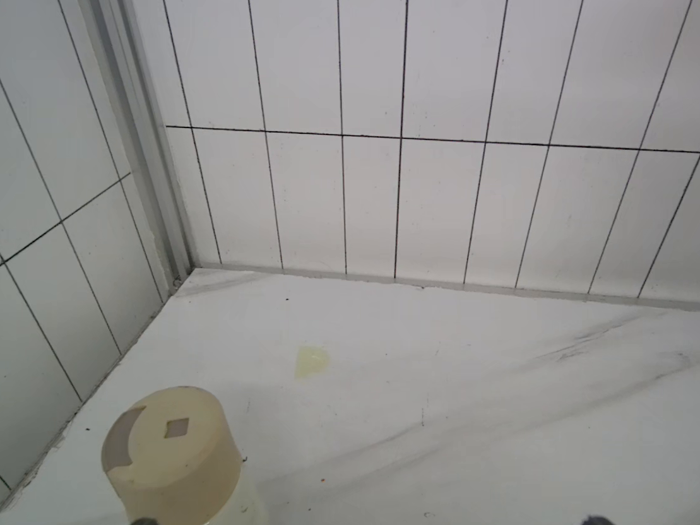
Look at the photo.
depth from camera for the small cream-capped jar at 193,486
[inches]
The depth is 6.4 in.

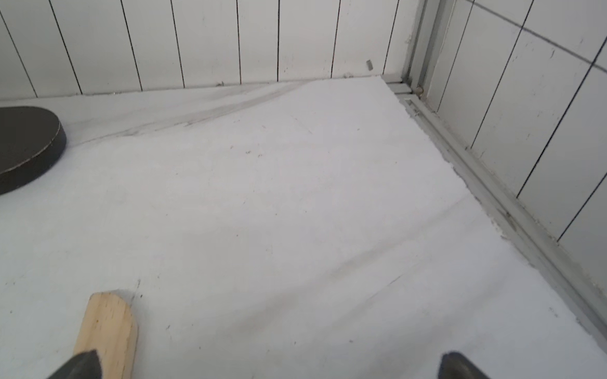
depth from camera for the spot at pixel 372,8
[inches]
The depth is 16.9 in.

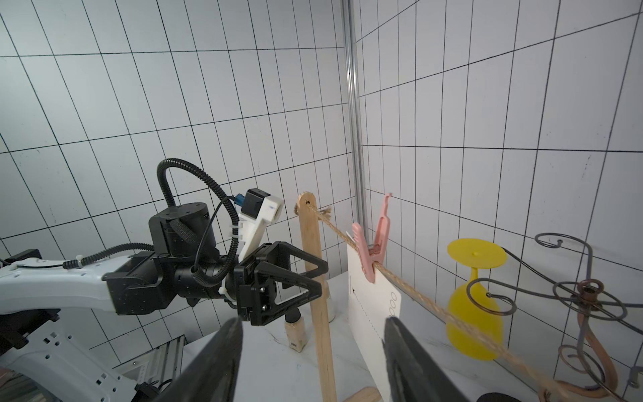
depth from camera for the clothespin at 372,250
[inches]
The depth is 8.1 in.

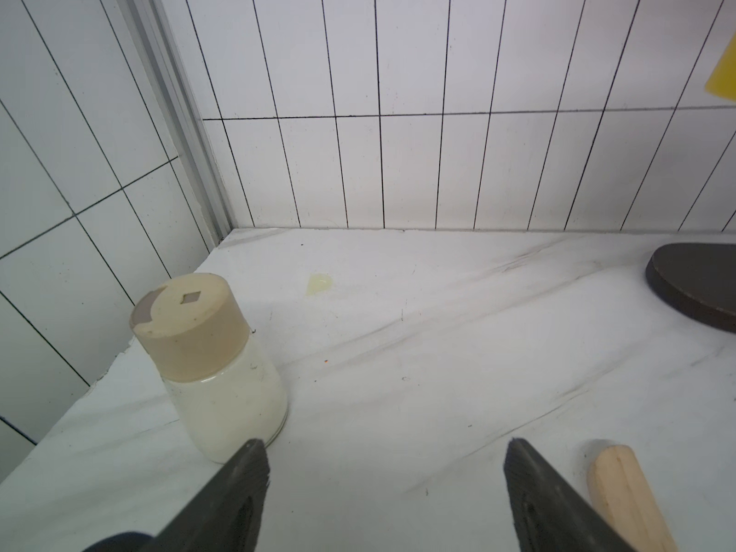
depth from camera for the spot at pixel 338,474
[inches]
The depth is 7.7 in.

